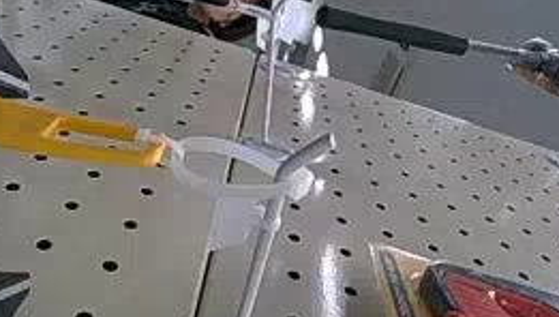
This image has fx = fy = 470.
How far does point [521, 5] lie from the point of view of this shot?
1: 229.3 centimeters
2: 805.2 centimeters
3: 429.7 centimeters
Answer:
1
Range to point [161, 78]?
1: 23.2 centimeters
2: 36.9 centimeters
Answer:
2
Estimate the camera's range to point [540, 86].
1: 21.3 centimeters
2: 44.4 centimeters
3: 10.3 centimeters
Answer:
2
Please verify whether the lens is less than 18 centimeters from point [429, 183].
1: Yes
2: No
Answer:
2
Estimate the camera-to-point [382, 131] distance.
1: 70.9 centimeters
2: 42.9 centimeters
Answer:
2
